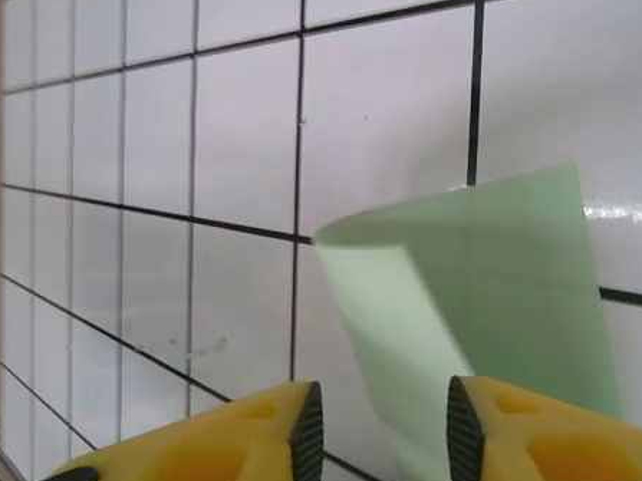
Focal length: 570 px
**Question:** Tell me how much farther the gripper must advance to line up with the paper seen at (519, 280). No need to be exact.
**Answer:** about 4 inches

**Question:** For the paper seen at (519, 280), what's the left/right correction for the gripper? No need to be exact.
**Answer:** right 2 inches

